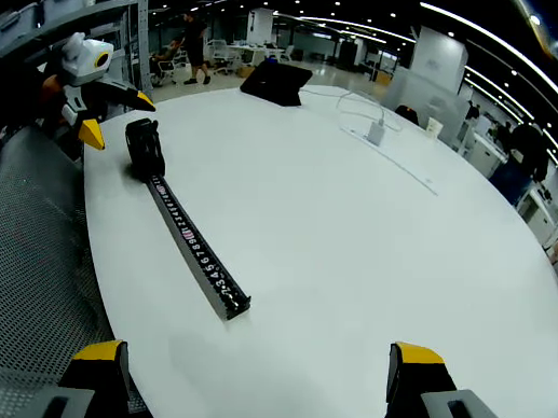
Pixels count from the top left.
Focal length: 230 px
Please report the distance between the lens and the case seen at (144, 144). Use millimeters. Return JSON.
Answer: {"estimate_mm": 283}
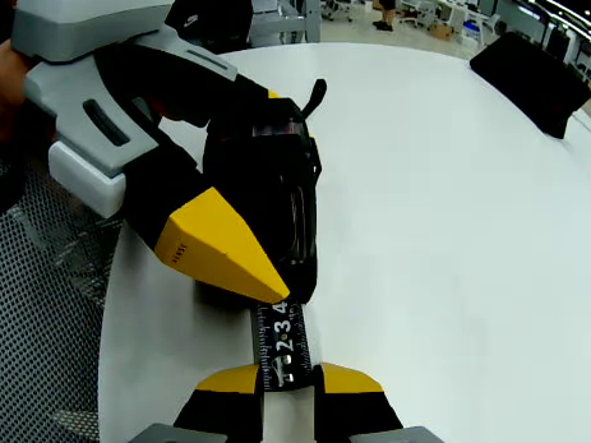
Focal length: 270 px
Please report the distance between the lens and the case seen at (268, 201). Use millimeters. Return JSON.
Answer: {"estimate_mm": 106}
